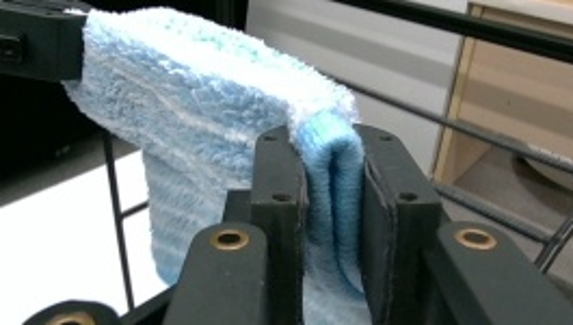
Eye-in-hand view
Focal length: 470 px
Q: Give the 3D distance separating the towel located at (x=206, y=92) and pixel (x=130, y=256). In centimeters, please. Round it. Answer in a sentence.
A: In the real scene, the towel located at (x=206, y=92) and pixel (x=130, y=256) are separated by 42 cm, point to point.
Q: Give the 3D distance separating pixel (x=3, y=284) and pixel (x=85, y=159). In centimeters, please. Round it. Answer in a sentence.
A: In the real scene, pixel (x=3, y=284) and pixel (x=85, y=159) are separated by 132 cm, point to point.
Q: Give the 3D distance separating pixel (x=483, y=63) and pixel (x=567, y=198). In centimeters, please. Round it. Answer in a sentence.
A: In the real scene, pixel (x=483, y=63) and pixel (x=567, y=198) are separated by 67 cm, point to point.
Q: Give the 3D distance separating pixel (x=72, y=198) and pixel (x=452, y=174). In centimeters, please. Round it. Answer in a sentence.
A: In the real scene, pixel (x=72, y=198) and pixel (x=452, y=174) are separated by 138 cm, point to point.
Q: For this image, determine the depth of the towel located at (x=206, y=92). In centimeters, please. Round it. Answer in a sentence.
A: The z-distance from the camera to the towel located at (x=206, y=92) is 12 cm.
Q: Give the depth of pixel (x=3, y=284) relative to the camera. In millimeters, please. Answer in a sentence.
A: From the lens, pixel (x=3, y=284) is about 459 mm away.
